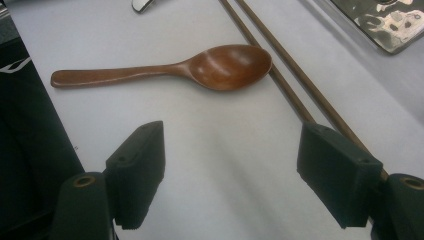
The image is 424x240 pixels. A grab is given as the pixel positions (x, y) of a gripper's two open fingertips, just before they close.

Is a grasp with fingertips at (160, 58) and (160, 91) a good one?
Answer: Yes

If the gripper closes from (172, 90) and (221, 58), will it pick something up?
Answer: No

